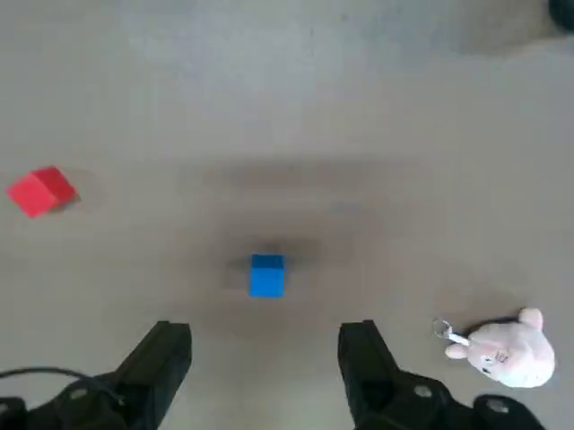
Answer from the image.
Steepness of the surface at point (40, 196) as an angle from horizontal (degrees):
2
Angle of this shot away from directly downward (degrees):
18
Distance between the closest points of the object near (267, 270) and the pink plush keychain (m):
0.21
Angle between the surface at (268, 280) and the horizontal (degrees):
12
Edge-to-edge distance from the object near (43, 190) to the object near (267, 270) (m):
0.20
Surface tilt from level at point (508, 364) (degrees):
42
